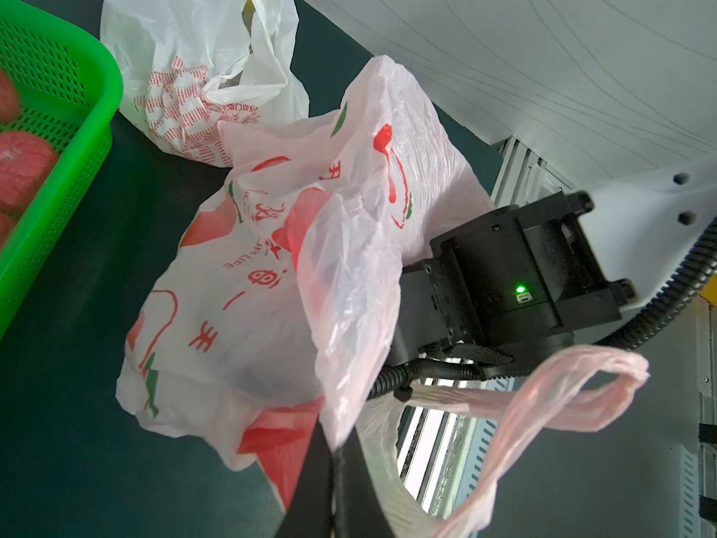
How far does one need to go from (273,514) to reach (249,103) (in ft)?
1.394

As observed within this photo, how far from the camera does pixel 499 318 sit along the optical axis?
193 mm

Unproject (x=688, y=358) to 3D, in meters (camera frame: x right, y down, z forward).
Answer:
(0.625, 0.159, 0.628)

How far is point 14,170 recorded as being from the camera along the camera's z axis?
0.791 ft

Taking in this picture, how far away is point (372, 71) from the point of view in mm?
159

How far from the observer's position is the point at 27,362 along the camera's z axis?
10.34 inches

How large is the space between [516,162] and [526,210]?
50.0cm

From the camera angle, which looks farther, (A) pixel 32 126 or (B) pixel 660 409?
(B) pixel 660 409

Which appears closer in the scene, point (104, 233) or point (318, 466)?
point (318, 466)

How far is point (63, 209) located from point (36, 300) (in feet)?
0.294

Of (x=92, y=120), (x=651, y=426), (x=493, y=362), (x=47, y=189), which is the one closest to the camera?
(x=493, y=362)

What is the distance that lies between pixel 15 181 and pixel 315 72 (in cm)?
40.8

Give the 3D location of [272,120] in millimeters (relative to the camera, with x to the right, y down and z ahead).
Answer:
(-109, -173, 364)

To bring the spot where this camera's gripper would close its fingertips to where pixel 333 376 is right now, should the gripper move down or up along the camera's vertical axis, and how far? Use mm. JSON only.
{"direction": "up", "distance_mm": 20}

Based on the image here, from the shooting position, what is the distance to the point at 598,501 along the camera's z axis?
0.464 meters

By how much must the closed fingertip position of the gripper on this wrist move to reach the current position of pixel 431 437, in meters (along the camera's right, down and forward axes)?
(0.099, 0.152, 0.299)

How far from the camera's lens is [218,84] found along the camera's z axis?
33.1 cm

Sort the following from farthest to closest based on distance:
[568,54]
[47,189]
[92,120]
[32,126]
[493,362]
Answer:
[568,54]
[32,126]
[92,120]
[47,189]
[493,362]

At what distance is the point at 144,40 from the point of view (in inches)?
11.85

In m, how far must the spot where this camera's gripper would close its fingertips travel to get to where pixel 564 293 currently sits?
0.149

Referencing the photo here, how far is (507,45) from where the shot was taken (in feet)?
1.664

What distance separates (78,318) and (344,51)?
53.6 cm

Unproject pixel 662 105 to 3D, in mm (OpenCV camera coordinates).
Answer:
(462, -234, 492)

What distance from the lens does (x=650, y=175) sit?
0.556ft

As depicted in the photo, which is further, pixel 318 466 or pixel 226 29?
pixel 226 29

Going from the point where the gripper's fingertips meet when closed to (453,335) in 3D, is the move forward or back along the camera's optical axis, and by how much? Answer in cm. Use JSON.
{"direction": "forward", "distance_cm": 7.6}

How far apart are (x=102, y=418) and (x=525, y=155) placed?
29.92 inches
